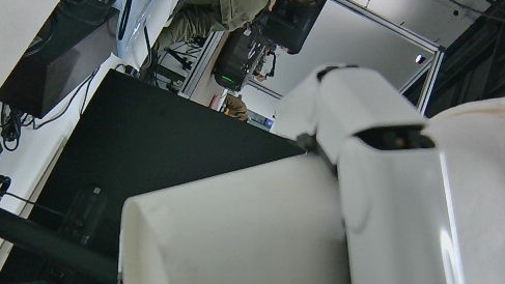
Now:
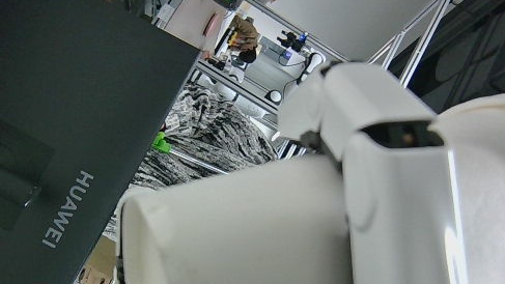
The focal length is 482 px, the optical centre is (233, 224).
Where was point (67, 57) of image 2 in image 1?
[186, 164]
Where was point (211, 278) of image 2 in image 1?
moved
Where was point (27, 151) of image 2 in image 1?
hidden
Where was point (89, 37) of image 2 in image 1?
[204, 144]
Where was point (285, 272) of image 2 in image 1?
moved
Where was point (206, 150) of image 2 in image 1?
hidden
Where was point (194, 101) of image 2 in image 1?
hidden
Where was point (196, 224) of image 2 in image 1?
moved
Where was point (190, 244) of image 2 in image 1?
moved
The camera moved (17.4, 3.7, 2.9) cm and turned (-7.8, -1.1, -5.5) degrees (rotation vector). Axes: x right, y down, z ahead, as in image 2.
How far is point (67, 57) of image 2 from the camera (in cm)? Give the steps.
Match in image 1: (186, 164)
Lens distortion: small
Corrected for the turn = (186, 164) rotated by (7.8, 1.1, 5.5) degrees = (203, 92)
Parallax in x = 203 - 67 = 136 px
Pixels from centre = 203 - 233 = -30 px
Depth = (focal length · move right - pixels from centre · move ahead) / parallax = (482 · 17.4 - (-30) · 2.9) / 136 = (8386.8 - (-87)) / 136 = 8473.8 / 136 = 62.3 cm
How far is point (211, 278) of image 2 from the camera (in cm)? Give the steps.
Match in image 1: it moved, so can't triangulate
Estimated depth ≈ 10.2 cm
